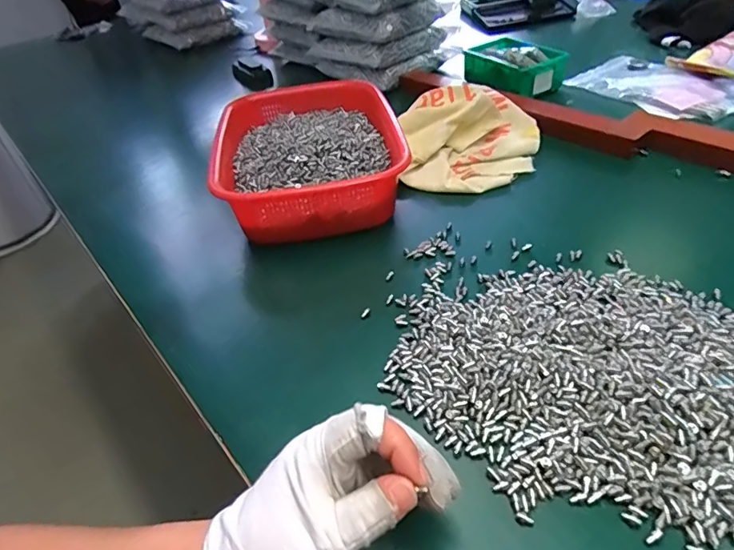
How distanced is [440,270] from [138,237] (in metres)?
0.946

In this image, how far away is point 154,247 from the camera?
1192 millimetres

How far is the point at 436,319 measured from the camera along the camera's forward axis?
0.388m

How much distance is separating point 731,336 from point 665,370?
0.073 metres

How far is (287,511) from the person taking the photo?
21.9cm

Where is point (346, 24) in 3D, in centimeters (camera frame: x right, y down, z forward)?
(-3.4, -42.6, 79.1)

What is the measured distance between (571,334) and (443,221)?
193mm

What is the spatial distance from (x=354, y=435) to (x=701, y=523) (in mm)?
199

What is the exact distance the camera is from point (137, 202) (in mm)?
1009

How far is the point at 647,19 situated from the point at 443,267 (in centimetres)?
79.8

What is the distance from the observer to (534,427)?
30.7 cm

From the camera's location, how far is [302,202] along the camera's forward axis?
1.485 ft

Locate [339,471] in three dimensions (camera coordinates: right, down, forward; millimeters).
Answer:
(-14, 98, 233)

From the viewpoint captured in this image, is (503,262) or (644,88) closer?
(503,262)

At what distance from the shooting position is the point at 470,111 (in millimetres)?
589

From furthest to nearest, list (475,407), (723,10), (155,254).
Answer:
1. (155,254)
2. (723,10)
3. (475,407)

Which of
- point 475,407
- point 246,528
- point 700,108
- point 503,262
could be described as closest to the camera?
point 246,528

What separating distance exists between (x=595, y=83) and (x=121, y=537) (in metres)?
0.826

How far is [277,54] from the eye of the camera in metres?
1.024

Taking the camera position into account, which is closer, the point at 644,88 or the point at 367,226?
the point at 367,226

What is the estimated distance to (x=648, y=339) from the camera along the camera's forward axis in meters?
0.344

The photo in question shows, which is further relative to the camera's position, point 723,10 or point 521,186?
point 723,10

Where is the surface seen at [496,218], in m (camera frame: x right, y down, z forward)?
(0.138, -0.061, 0.495)
